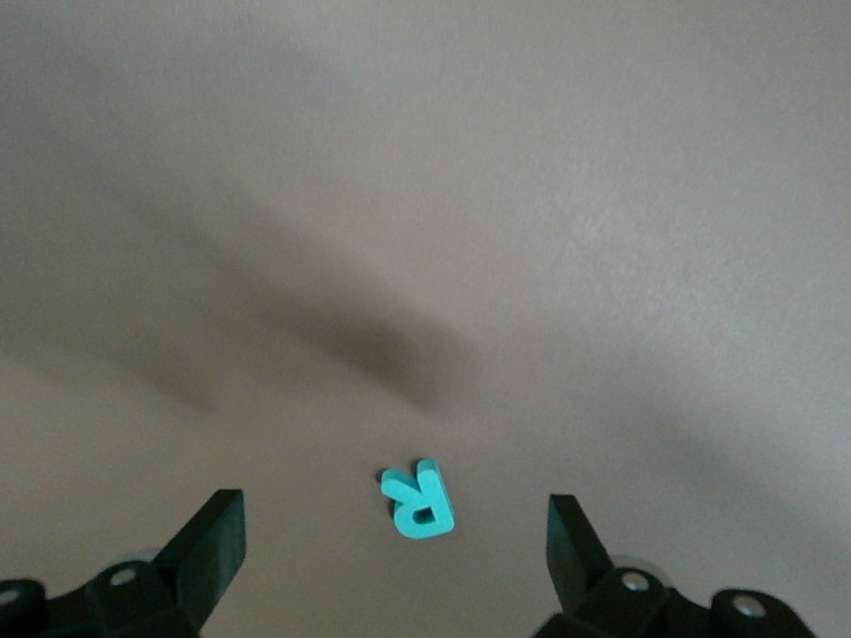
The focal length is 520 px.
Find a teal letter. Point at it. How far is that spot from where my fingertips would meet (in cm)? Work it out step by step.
Where the fingertips would meet: at (397, 519), depth ≈ 16.4 cm
Teal letter: at (423, 515), depth ≈ 22.8 cm
Forward = object depth - fingertip depth = 22.8 - 16.4 = 6.4 cm
Right of the fingertips ≈ 0.8 cm
Down from the fingertips ≈ 2.2 cm
Straight-line distance = sqrt(forward^2 + right^2 + down^2) = sqrt(6.4^2 + 0.8^2 + 2.2^2) = 6.8 cm
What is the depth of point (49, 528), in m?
0.228
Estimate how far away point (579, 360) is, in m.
0.212
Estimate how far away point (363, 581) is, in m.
0.242
